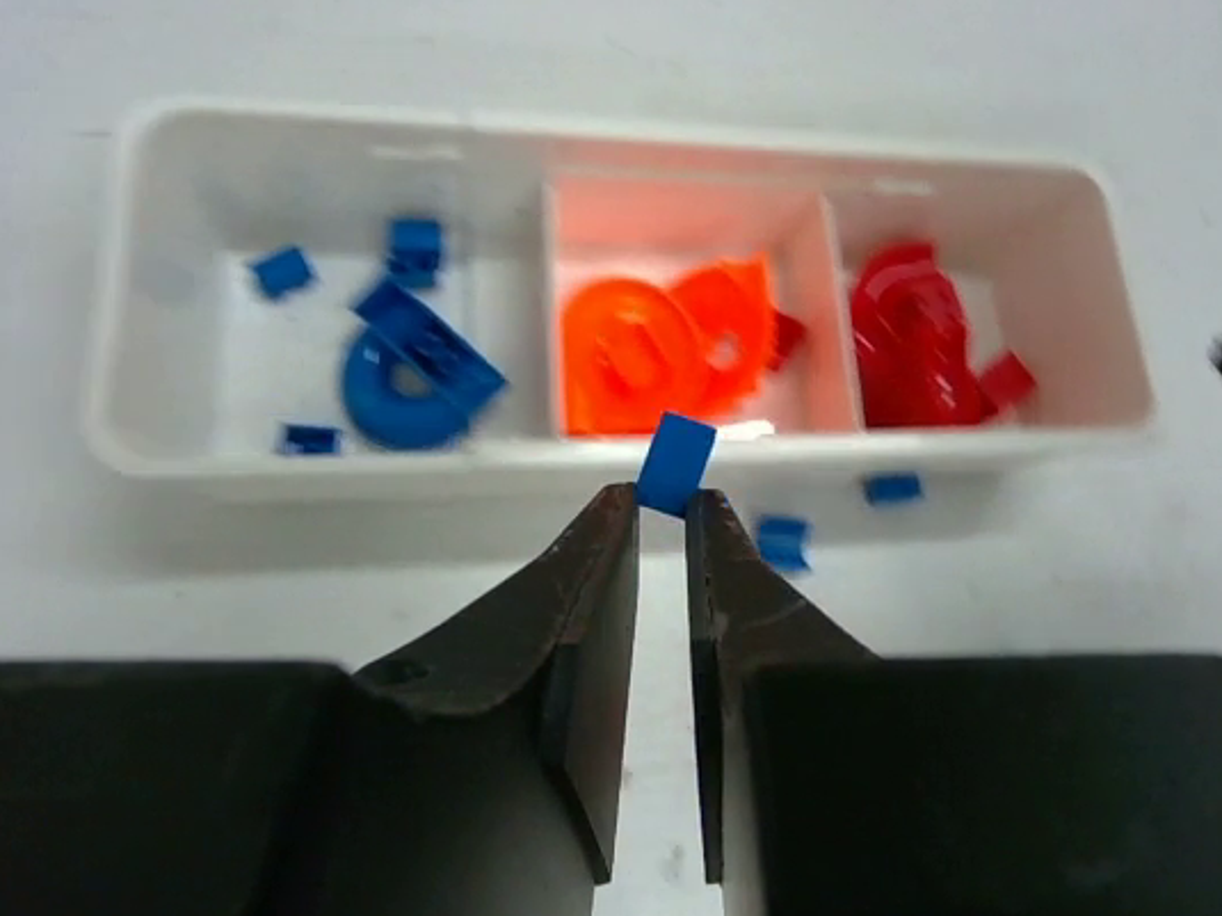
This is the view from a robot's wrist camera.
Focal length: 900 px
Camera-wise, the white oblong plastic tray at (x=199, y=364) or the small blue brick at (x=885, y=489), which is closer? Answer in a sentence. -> Between the white oblong plastic tray at (x=199, y=364) and the small blue brick at (x=885, y=489), the one that comes first in depth is the white oblong plastic tray.
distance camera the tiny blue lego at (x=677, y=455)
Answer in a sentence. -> Seen from the camera, the tiny blue lego at (x=677, y=455) lies at a depth of 0.153 metres.
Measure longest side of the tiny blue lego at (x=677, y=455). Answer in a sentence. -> Based on the photo, the length of the tiny blue lego at (x=677, y=455) is estimated at 0.017 metres.
